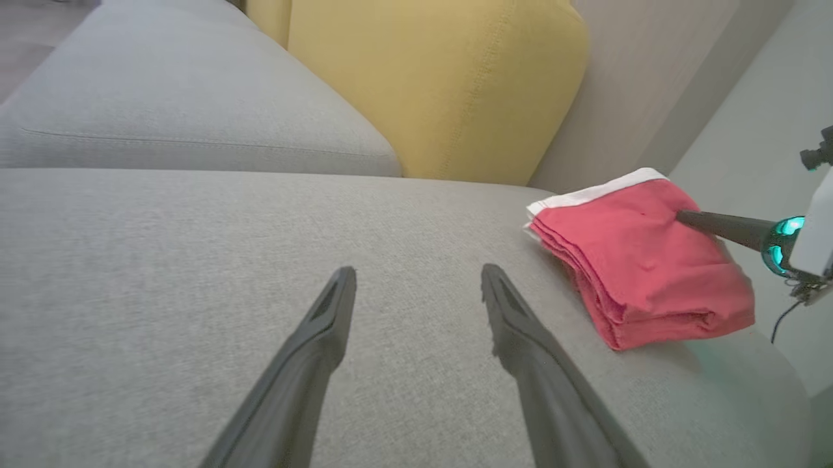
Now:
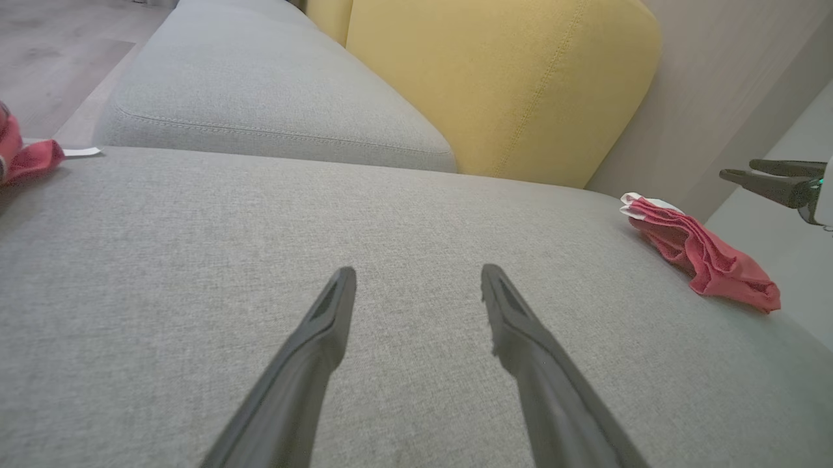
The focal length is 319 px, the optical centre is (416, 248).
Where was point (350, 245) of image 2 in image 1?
[256, 265]
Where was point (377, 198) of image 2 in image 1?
[295, 210]
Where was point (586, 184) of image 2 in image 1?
[528, 182]
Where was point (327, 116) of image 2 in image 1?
[256, 122]
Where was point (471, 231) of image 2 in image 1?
[396, 239]
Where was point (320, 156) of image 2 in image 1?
[250, 165]
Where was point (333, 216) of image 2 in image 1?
[241, 234]
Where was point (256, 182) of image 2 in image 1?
[156, 202]
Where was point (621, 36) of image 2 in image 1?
[549, 36]
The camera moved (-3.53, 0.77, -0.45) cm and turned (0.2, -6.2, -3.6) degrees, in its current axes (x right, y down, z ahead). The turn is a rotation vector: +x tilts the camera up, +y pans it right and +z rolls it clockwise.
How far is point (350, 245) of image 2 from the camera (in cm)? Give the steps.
Match in image 1: (256, 265)
Lens distortion: small
With the camera's turn undone = (256, 265) rotated by (-0.2, 6.2, 3.6) degrees = (296, 257)
Disparity in x = 296 − 350 = -54 px
Pixels from centre = 296 − 416 = -120 px
Depth = (focal length × move right − pixels from centre × move ahead) ÷ disparity = (319 × (-3.53) − (-120) × (-0.45)) ÷ (-54) = (-1126.07 − 54) ÷ (-54) = -1180.07 ÷ (-54) = 21.9 cm
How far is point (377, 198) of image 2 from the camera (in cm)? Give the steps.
Match in image 1: (295, 210)
Lens distortion: small
With the camera's turn undone = (295, 210) rotated by (-0.2, 6.2, 3.6) degrees = (336, 206)
Disparity in x = 336 − 377 = -41 px
Pixels from centre = 336 − 416 = -80 px
Depth = (focal length × move right − pixels from centre × move ahead) ÷ disparity = (319 × (-3.53) − (-80) × (-0.45)) ÷ (-41) = (-1126.07 − 36) ÷ (-41) = -1162.07 ÷ (-41) = 28.3 cm
